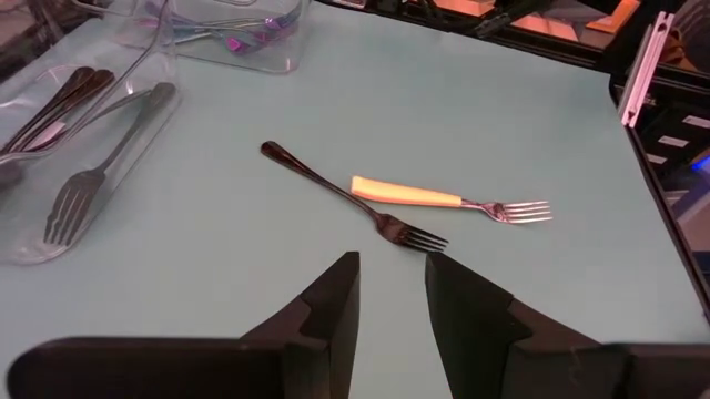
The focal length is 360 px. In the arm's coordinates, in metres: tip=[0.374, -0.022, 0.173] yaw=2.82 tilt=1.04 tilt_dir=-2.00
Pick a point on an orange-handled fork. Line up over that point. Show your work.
Orange-handled fork: at (524, 212)
Going straight down, the gripper lands at: (327, 392)
Gap right in the picture ≈ 0.193 m
Gap up in the picture ≈ 0.173 m
Picture right, in the arm's axes = (cos(yaw), sin(yaw)) = (cos(2.82), sin(2.82)) = (-0.949, 0.316)
Picture up, in the arm's axes = (-sin(yaw), cos(yaw)) = (-0.316, -0.949)
Move = gap right × picture right + gap up × picture up = 0.193 × (-0.949, 0.316) + 0.173 × (-0.316, -0.949) = (-0.238, -0.103) m
Target = tip + move = (0.374, -0.022) + (-0.238, -0.103) = (0.136, -0.125) m
Length of the move = √((-0.238)² + (-0.103)²) = 0.259 m
Lined up before moving (within 0.02 m)? 0.259 ≥ 0.02, so no
